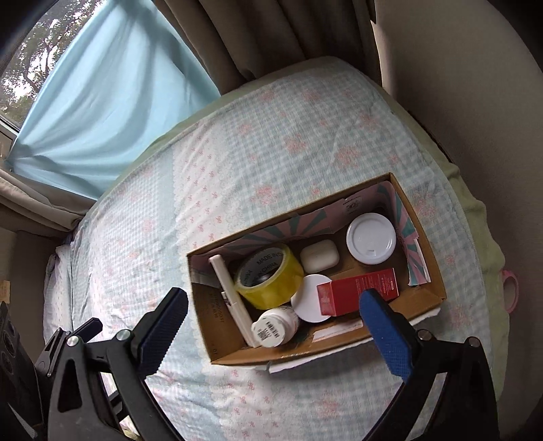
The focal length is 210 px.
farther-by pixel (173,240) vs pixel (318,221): 17.7cm
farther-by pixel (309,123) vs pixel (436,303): 23.6cm
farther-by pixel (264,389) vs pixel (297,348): 6.8cm
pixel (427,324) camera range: 22.9cm
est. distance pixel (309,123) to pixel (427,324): 44.0cm
